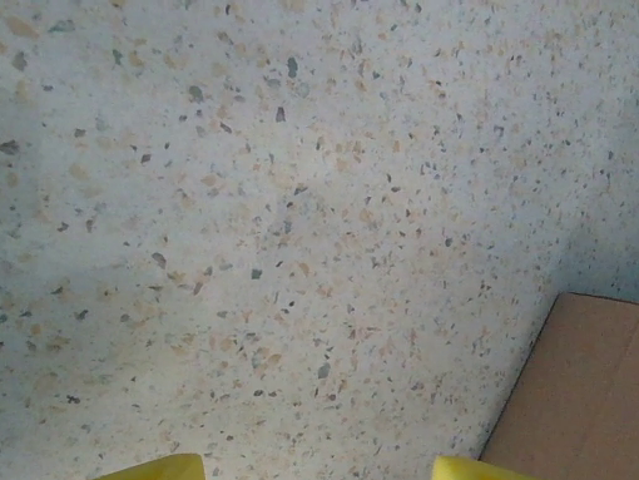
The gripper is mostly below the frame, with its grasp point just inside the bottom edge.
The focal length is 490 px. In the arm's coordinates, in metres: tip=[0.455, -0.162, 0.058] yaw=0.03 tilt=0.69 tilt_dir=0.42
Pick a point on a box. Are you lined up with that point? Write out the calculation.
Box: pixel (607, 414)
Where the gripper would land if lowered vertically: (216, 400)
Offset right in the image ≈ 0.121 m
Offset up in the image ≈ -0.022 m
Image right, in the arm's axes = (cos(yaw), sin(yaw)) = (cos(0.03), sin(0.03)) = (1.000, 0.030)
Image up, in the arm's axes = (-sin(yaw), cos(yaw)) = (-0.030, 1.000)
Move = offset right × image right + offset up × image up = 0.121 × (1.000, 0.030) + (-0.022) × (-0.030, 1.000) = (0.122, -0.018) m
Target = tip + move = (0.455, -0.162) + (0.122, -0.018) = (0.577, -0.180) m
Length of the move = √(0.122² + (-0.018)²) = 0.123 m
Lined up (within 0.02 m)? 0.123 ≥ 0.02, so no
